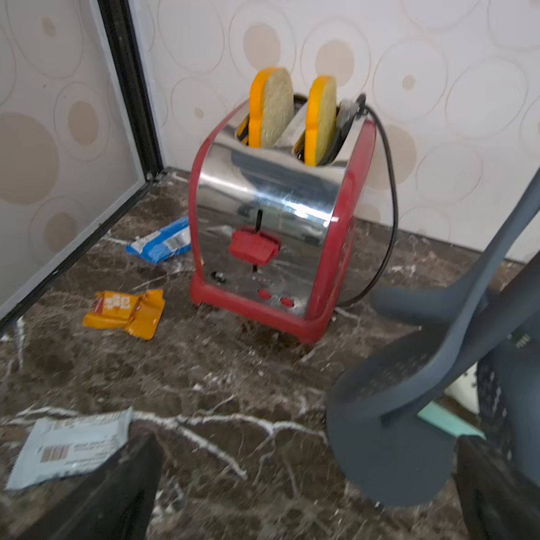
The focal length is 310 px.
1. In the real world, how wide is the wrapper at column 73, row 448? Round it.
5 cm
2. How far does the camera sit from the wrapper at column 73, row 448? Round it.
27 cm
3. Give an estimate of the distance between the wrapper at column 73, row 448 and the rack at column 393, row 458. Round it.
30 cm
